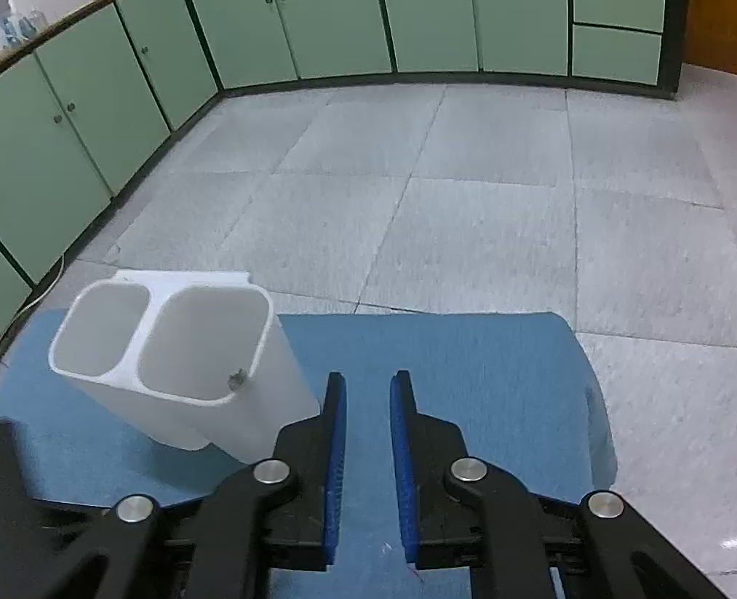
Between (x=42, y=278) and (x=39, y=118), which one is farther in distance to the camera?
(x=42, y=278)

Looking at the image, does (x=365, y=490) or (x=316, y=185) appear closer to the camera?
(x=365, y=490)

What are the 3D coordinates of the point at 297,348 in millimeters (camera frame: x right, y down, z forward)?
(-57, 40, 359)

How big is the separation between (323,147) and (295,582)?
149.1cm

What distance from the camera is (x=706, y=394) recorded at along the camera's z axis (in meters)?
0.72

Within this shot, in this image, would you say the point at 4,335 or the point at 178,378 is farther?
the point at 4,335

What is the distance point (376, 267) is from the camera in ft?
3.66

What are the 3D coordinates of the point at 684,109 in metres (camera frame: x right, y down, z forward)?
(1.283, -0.741, 1.350)

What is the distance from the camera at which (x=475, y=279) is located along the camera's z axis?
40.74 inches

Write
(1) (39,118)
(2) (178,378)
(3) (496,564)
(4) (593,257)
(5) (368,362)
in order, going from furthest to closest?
(1) (39,118) → (4) (593,257) → (5) (368,362) → (2) (178,378) → (3) (496,564)

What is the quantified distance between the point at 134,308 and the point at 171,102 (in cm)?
189.3

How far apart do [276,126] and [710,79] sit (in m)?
2.09

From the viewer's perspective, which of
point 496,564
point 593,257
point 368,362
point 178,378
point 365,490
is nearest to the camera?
point 496,564

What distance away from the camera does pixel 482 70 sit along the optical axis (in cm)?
161.8

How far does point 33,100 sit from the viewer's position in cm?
110.3

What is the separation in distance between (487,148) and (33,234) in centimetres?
159.8

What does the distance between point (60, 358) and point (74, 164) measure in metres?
1.51

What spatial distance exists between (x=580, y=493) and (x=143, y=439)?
0.33 m

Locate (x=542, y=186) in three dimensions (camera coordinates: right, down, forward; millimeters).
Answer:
(505, -321, 1199)

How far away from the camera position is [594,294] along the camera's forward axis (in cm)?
93.8

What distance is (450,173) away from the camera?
1308mm

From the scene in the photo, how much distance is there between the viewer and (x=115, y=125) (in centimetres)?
148.5

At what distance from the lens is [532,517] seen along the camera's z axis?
0.07 metres
